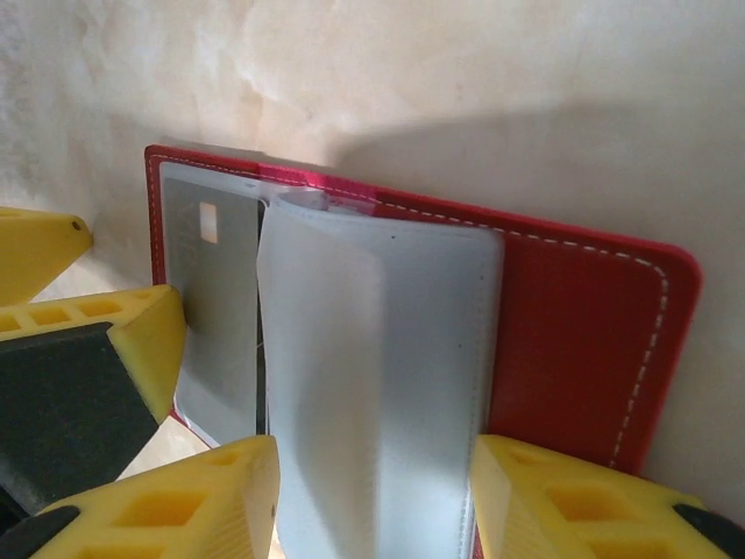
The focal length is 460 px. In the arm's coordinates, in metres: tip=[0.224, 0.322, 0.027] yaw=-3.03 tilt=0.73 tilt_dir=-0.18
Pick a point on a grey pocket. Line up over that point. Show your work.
Grey pocket: at (373, 351)
Spot straight below the gripper: (375, 457)
Offset right in the picture ≈ 0.000 m
Offset up in the picture ≈ 0.023 m
Picture right, in the arm's axes = (cos(yaw), sin(yaw)) = (cos(-3.03), sin(-3.03)) = (-0.994, -0.111)
Picture up, in the arm's axes = (-sin(yaw), cos(yaw)) = (0.111, -0.994)
Move = offset right × picture right + offset up × picture up = 0.000 × (-0.994, -0.111) + 0.023 × (0.111, -0.994) = (0.003, -0.023) m
Goal = tip + move = (0.224, 0.322) + (0.003, -0.023) = (0.227, 0.299) m
Length of the move = √(0.003² + (-0.023)²) = 0.023 m
Lined up to begin with (within 0.02 m)? 0.023 ≥ 0.02, so no
